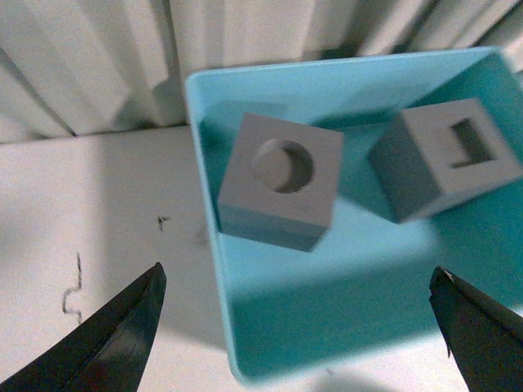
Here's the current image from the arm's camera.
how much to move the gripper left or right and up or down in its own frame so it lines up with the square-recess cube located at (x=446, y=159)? right 15.4 cm and down 4.1 cm
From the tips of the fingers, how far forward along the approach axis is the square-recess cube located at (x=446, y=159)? approximately 18.6 cm
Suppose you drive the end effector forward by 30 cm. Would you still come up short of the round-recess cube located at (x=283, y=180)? no
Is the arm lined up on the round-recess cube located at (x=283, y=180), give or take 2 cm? no
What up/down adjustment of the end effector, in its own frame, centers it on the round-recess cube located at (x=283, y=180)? down 4.8 cm
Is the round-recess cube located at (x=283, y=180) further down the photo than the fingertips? no
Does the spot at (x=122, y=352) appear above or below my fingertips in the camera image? below
